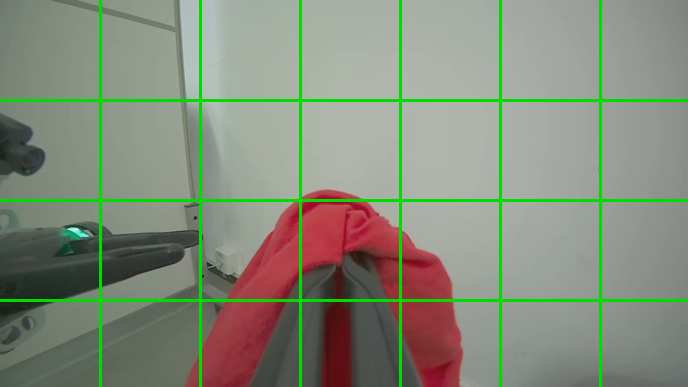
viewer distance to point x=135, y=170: 676 mm
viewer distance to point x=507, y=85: 448 mm
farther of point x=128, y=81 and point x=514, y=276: point x=128, y=81
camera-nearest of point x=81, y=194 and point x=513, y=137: point x=513, y=137
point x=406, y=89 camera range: 544 mm
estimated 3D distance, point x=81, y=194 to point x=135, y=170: 125 mm
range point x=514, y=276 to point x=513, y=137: 265 mm
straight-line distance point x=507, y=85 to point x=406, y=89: 186 mm
